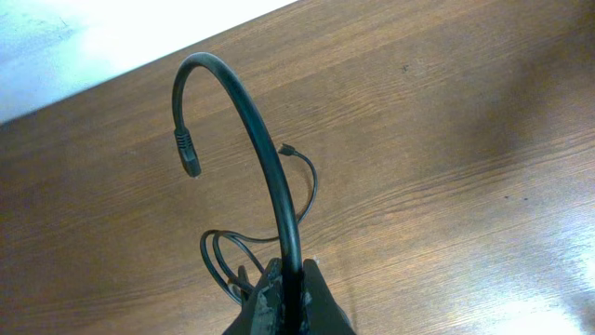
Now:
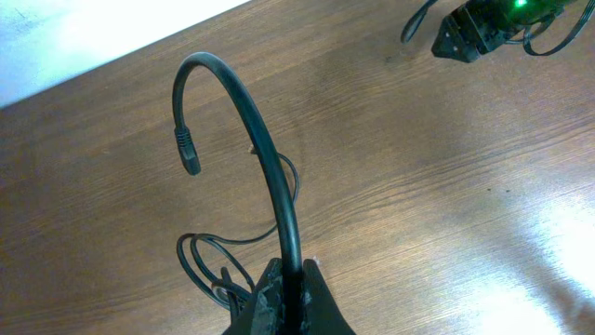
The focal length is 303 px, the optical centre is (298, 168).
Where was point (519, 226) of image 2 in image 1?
[537, 235]
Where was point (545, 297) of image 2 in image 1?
[564, 308]
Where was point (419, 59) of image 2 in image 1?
[437, 67]
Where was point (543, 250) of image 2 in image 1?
[562, 260]
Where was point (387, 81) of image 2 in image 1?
[404, 89]
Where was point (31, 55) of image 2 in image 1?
[69, 60]
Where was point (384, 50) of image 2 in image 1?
[402, 59]
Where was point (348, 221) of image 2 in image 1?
[363, 225]
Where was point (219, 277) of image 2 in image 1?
[236, 275]
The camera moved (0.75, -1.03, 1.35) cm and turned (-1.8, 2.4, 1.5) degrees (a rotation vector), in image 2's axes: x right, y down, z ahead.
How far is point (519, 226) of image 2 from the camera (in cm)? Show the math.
In image 1: (537, 235)
Lens distortion: small
Without the rotation = (537, 235) rotated by (1.8, -2.4, -1.5) degrees = (517, 217)
Disparity in y = 217 - 226 = -9 px, too small to triangulate
Depth ≈ 43.3 cm
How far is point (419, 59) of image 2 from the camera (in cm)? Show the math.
In image 1: (437, 67)
Lens distortion: small
Without the rotation = (437, 67) rotated by (1.8, -2.4, -1.5) degrees = (421, 55)
Disparity in y = 55 - 59 = -4 px, too small to triangulate
Depth ≈ 48.4 cm
